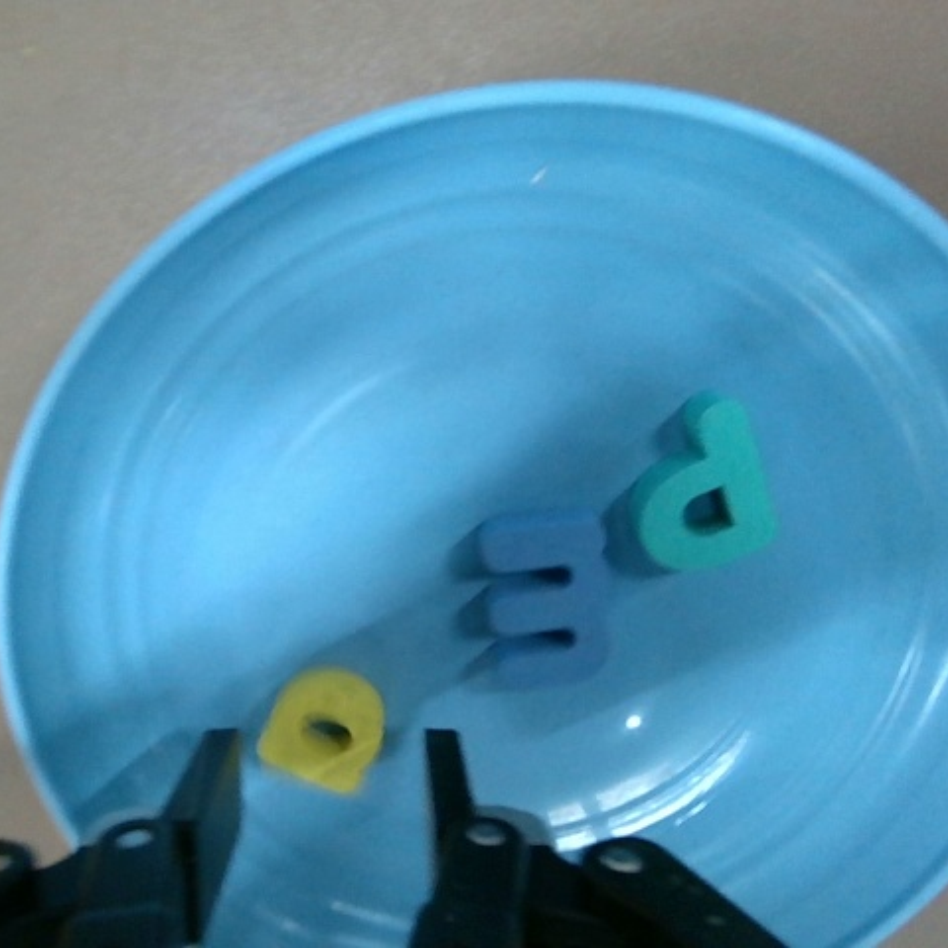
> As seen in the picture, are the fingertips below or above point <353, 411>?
below
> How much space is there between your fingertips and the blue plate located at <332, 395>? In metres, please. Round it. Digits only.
0.08
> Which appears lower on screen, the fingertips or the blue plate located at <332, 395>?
the fingertips
